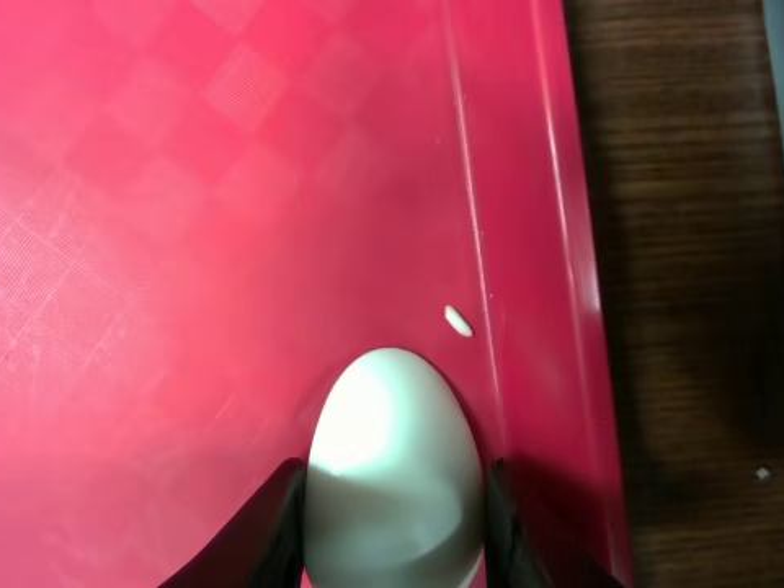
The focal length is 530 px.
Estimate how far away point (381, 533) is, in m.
0.086
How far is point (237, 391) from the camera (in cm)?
10.1
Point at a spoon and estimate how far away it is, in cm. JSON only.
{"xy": [391, 441], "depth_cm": 9.1}
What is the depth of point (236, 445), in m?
0.101
